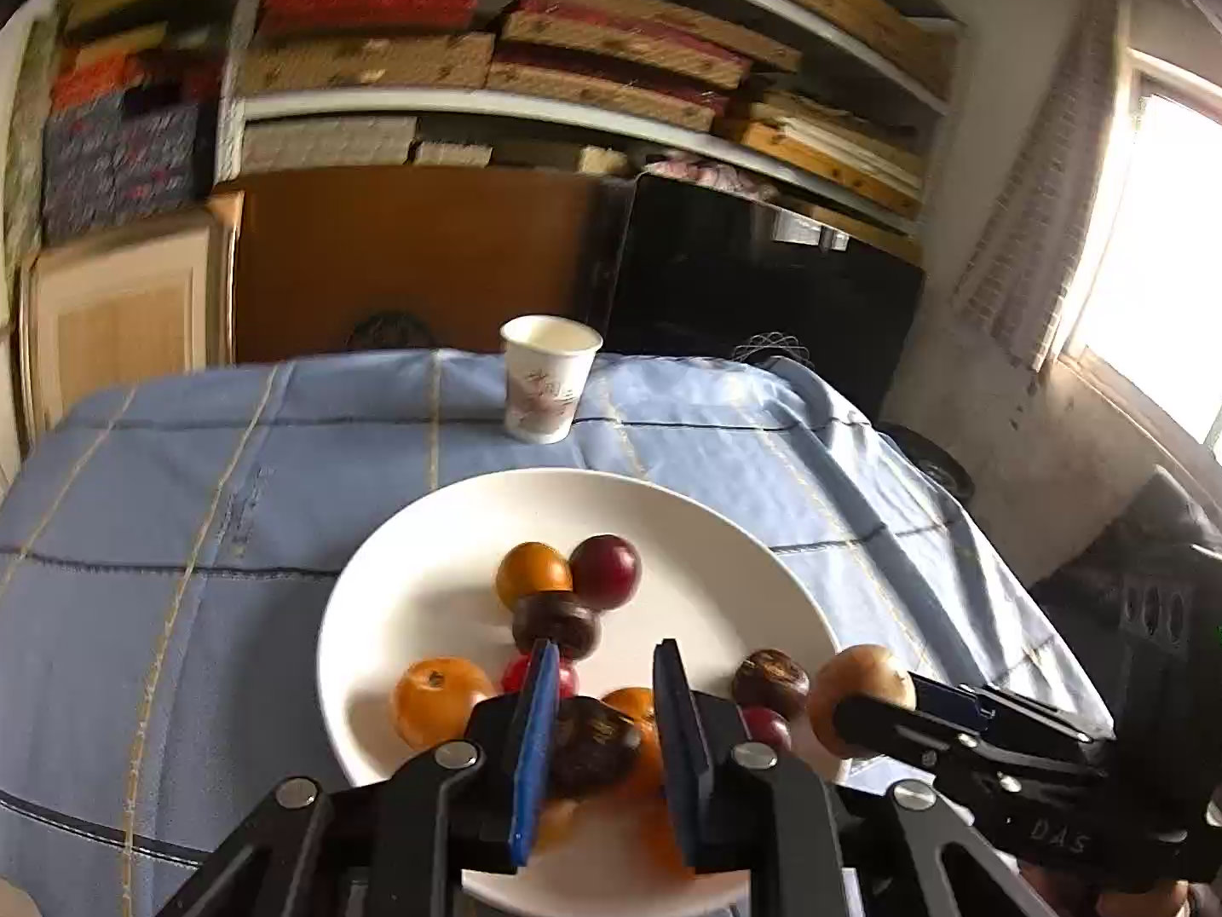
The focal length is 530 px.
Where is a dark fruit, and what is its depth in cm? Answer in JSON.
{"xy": [606, 568], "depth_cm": 26.5}
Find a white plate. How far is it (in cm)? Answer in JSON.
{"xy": [412, 596], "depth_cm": 25.0}
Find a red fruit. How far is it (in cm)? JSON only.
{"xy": [767, 726], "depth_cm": 20.4}
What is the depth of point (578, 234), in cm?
104.8
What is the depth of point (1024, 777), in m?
0.105
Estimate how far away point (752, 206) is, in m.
1.025
